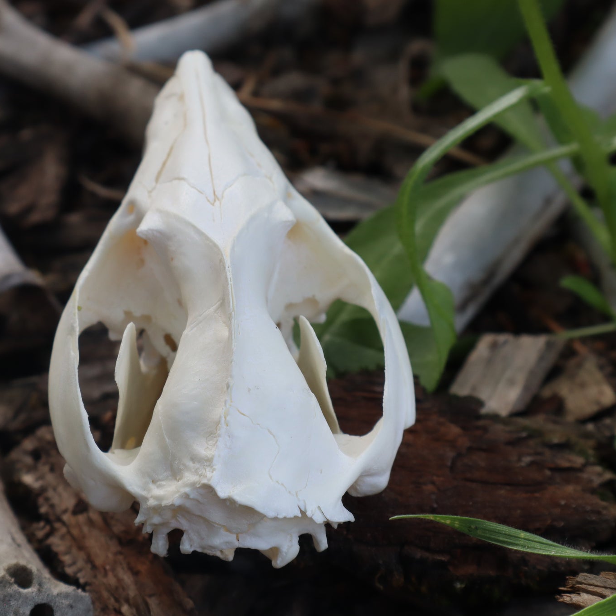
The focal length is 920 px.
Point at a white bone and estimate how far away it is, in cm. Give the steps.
Position in the image: (223, 344)
Edges: (190, 52), (245, 547)
Apparent size = √((245 − 190)² + (547 − 52)²) = 498 px
Physical size ≈ 8.5 cm
Depth = focal length × physical size ÷ apparent size = 920 × 8.5 ÷ 498 = 15.7 cm
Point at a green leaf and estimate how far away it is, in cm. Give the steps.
Position in the image: (410, 205)
Edges: (438, 366), (483, 108)
Apparent size = √((483 − 438)² + (366 − 108)²) = 262 px
Physical size ≈ 5.2 cm
Depth = focal length × physical size ÷ apparent size = 920 × 5.2 ÷ 262 = 18.3 cm
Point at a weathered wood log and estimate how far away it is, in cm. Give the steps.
Position in the image: (369, 543)
Edges: (31, 534), (604, 492)
Apparent size = √((604 − 31)² + (534 − 492)²) = 575 px
Physical size ≈ 11.1 cm
Depth = focal length × physical size ÷ apparent size = 920 × 11.1 ÷ 575 = 17.8 cm
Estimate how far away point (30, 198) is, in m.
0.28
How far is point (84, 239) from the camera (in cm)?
27.2
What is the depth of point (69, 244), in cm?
27.3
